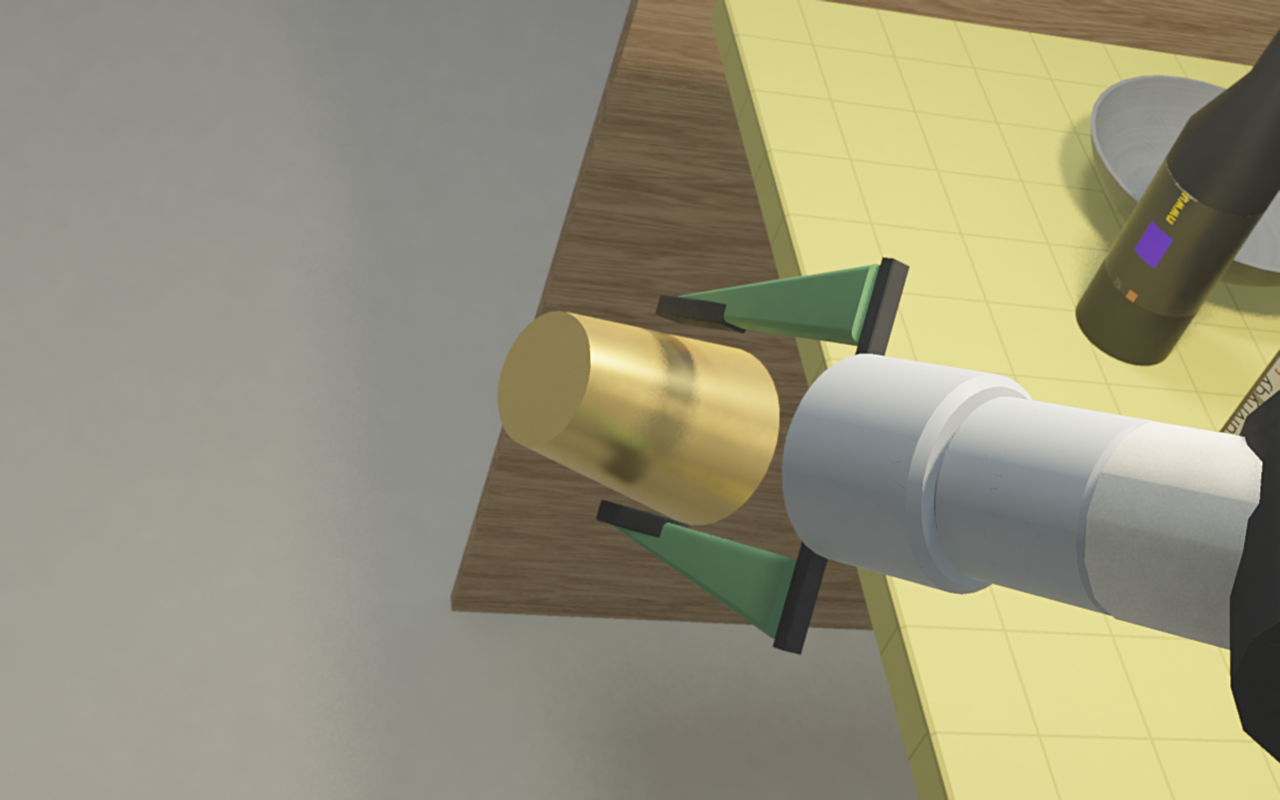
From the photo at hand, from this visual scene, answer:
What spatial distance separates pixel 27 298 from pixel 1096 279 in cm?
140.9

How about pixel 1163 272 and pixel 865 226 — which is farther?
pixel 865 226

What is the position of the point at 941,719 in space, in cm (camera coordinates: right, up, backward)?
(13.6, -14.4, -79.2)

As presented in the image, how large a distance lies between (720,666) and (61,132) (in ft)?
3.55

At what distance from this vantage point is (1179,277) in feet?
3.14

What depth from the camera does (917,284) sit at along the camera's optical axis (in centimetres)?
100.4

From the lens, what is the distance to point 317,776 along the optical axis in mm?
1704

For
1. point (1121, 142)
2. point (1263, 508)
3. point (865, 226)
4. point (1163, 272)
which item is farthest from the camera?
point (1121, 142)

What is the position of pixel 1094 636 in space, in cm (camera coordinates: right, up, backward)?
(22.0, -11.5, -85.2)

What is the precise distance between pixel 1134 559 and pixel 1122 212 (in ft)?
2.07

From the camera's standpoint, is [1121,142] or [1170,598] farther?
[1121,142]

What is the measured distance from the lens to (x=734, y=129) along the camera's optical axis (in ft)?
4.72

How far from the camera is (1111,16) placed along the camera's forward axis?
4.608 ft

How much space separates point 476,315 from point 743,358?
1.55m

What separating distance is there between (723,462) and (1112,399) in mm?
401

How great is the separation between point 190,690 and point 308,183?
31.25 inches

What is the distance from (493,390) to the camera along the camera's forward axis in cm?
211.9

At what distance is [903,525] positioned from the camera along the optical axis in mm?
519

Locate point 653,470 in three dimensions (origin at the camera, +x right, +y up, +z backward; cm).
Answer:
(0.5, -2.6, -64.2)

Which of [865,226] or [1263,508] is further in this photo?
[865,226]

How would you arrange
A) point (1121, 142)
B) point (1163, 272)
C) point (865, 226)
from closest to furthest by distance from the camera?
point (1163, 272) < point (865, 226) < point (1121, 142)

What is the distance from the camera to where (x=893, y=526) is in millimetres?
522

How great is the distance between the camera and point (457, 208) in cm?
233.0
